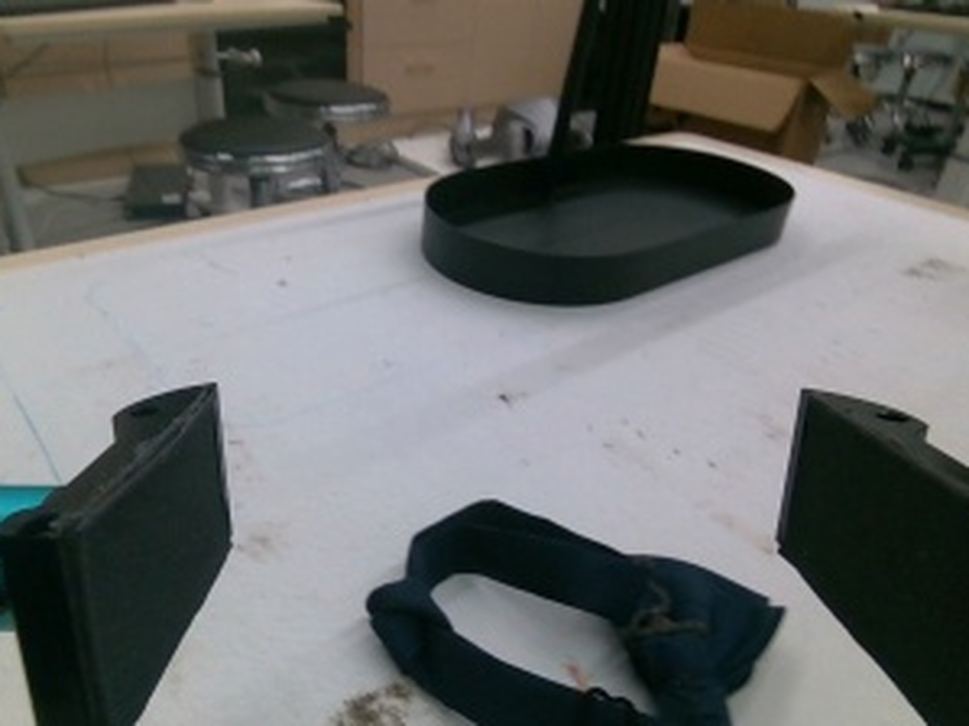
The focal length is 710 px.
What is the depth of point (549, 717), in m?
0.17
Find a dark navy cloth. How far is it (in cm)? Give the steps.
Pixel: (695, 623)
Endpoints: (381, 589), (724, 697)
Span in the image = sqrt((724 - 381)^2 + (697 - 589)^2) = 360 px
True span ≈ 9.3 cm
Depth = focal length * true span / span in the image = 710 * 9.3 / 360 = 18.3 cm
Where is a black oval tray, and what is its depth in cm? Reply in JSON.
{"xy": [575, 228], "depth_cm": 49.2}
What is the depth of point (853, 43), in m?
1.88
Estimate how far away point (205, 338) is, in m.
0.34
